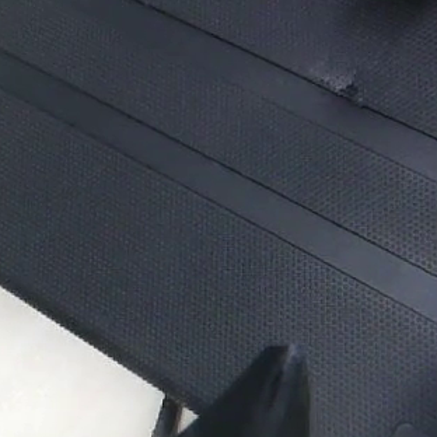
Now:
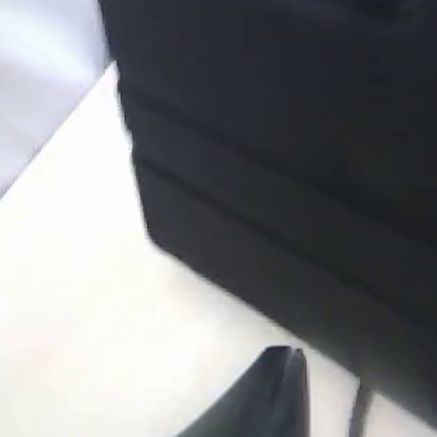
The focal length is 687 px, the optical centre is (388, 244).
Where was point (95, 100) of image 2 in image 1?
out of view
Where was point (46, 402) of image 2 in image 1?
out of view
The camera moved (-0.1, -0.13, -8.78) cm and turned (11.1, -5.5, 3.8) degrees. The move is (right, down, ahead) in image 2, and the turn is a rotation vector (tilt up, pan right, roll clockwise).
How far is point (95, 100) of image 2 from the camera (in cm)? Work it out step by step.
Same point in image 1: out of view, so can't triangulate
Estimated depth ≈ 52.6 cm
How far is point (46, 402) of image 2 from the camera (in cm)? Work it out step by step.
Same point in image 1: out of view, so can't triangulate
Estimated depth ≈ 43.9 cm
